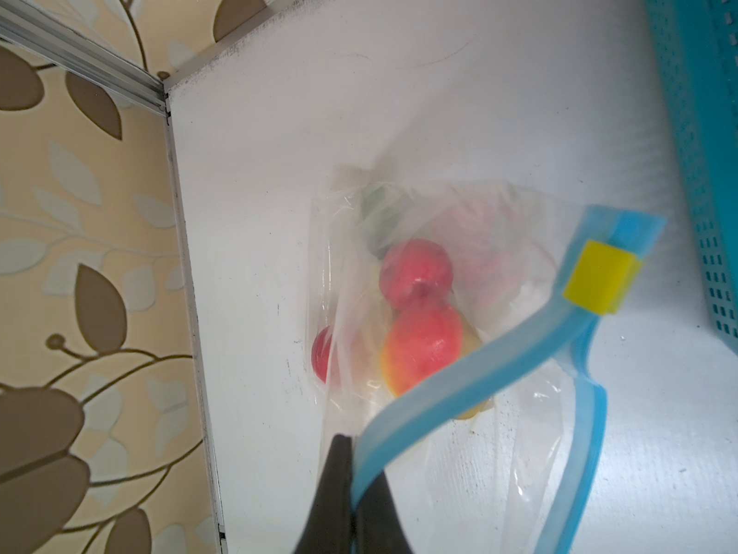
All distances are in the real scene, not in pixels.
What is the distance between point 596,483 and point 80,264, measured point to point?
595 millimeters
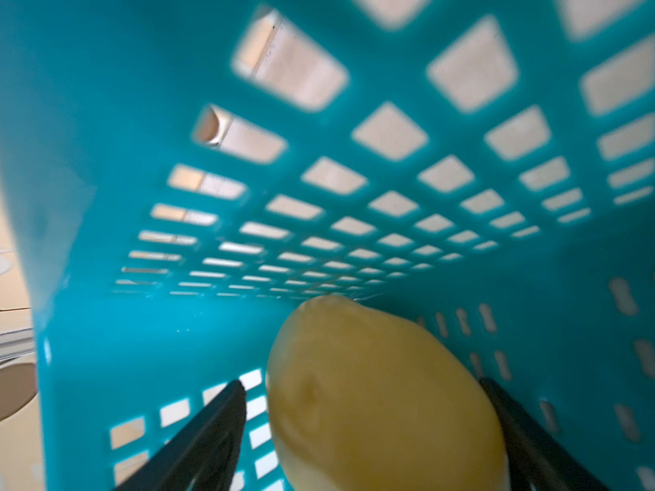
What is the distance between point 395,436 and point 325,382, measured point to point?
23 millimeters
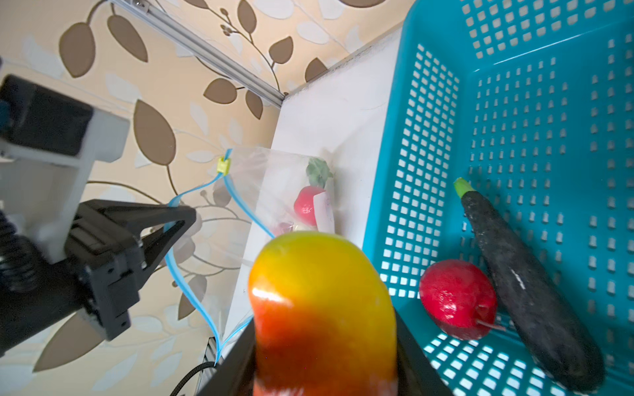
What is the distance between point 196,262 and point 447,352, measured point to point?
640 millimeters
